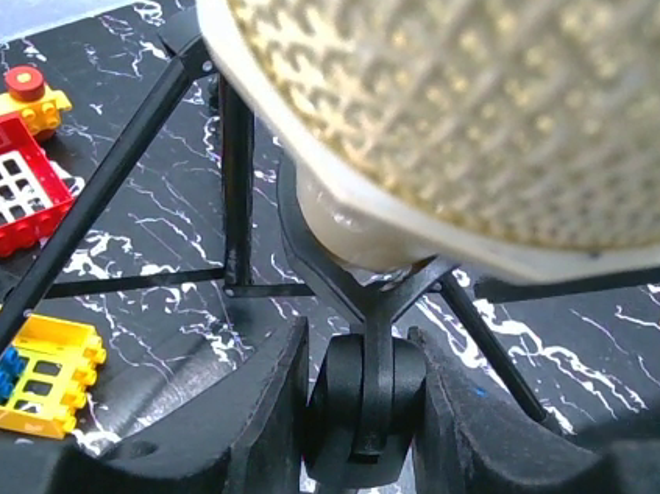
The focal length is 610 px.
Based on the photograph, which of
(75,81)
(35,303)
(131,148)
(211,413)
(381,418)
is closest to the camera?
(211,413)

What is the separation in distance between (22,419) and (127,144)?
19.5 cm

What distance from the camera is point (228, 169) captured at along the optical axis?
0.340 meters

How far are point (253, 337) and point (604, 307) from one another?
0.947 ft

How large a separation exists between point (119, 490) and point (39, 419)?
372mm

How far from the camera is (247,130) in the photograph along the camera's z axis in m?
0.323

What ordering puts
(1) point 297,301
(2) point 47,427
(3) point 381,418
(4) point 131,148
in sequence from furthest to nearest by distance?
1. (1) point 297,301
2. (2) point 47,427
3. (4) point 131,148
4. (3) point 381,418

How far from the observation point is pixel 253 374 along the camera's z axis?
105mm

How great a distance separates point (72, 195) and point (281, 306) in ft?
0.641

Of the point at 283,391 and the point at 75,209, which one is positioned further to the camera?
the point at 75,209

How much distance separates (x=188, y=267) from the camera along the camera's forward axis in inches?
18.54

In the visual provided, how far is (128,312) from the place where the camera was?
441 mm

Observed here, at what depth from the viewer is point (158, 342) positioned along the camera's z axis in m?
0.430

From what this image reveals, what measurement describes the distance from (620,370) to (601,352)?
0.019 metres

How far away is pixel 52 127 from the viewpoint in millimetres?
523

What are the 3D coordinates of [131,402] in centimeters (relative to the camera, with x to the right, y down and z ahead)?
(-12.8, 10.1, 40.0)

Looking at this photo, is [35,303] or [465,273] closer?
[35,303]

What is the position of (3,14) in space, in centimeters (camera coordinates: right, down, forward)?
(-31.0, -22.1, 60.2)

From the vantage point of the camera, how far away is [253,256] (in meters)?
0.485

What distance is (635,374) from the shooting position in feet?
1.501

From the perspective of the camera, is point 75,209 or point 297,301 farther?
point 297,301

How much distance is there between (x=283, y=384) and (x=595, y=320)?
1.461 feet

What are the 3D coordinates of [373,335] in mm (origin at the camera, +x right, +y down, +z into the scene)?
(9, 18, 126)
